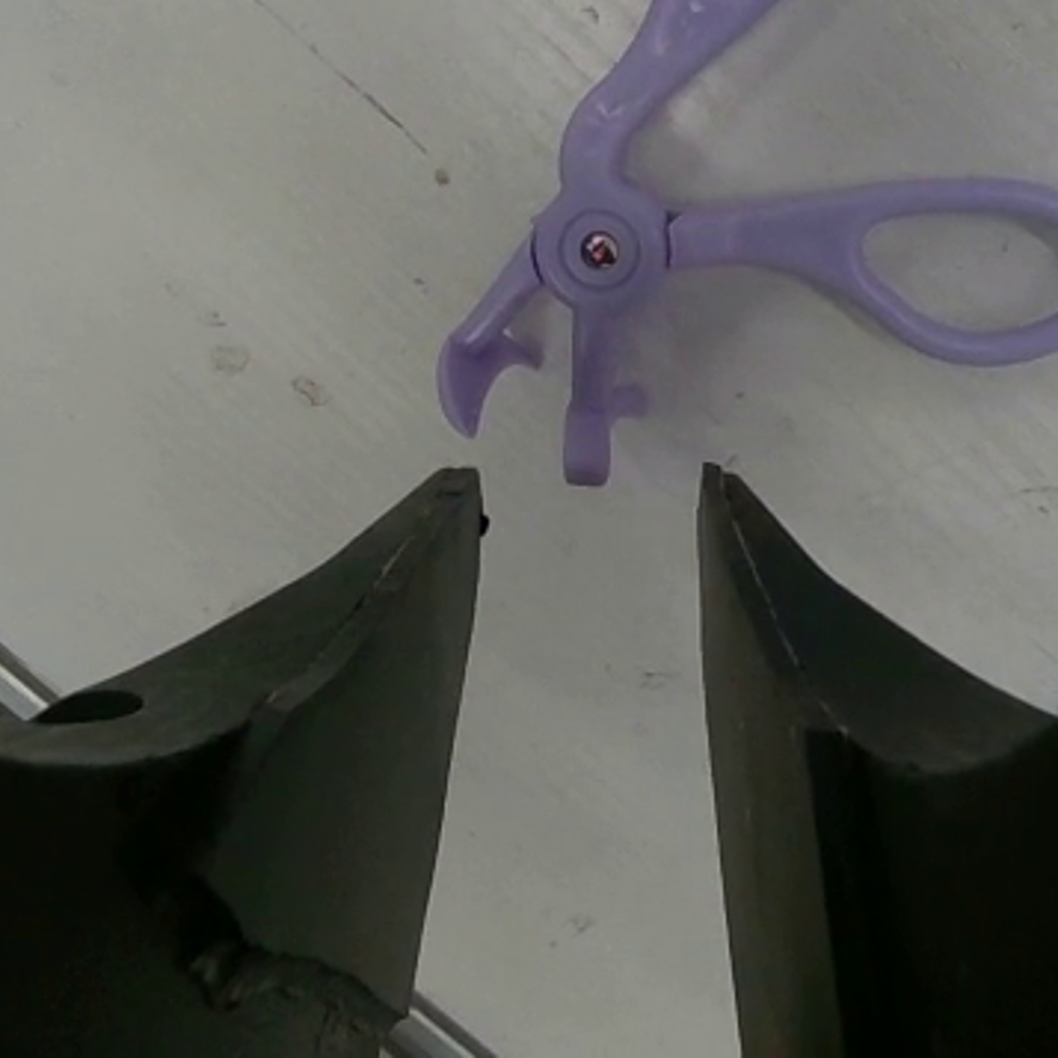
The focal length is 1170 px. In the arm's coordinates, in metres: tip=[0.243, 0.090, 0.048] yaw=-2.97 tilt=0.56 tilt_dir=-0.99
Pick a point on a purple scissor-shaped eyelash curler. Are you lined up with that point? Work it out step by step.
Purple scissor-shaped eyelash curler: pixel (606, 244)
Going straight down, the gripper lands at: (652, 384)
Error right in the image ~ -0.003 m
Error up in the image ~ 0.028 m
Image right, in the arm's axes = (cos(yaw), sin(yaw)) = (cos(-2.97), sin(-2.97)) = (-0.985, -0.171)
Image up, in the arm's axes = (-sin(yaw), cos(yaw)) = (0.171, -0.985)
Move = error right * image right + error up * image up = -0.003 * (-0.985, -0.171) + 0.028 * (0.171, -0.985) = (0.008, -0.027) m
Goal = tip + move = (0.243, 0.090) + (0.008, -0.027) = (0.251, 0.063) m
Distance to move = sqrt(0.008**2 + (-0.027)**2) = 0.028 m
Lined up (within 0.02 m)? 0.028 >= 0.02, so no
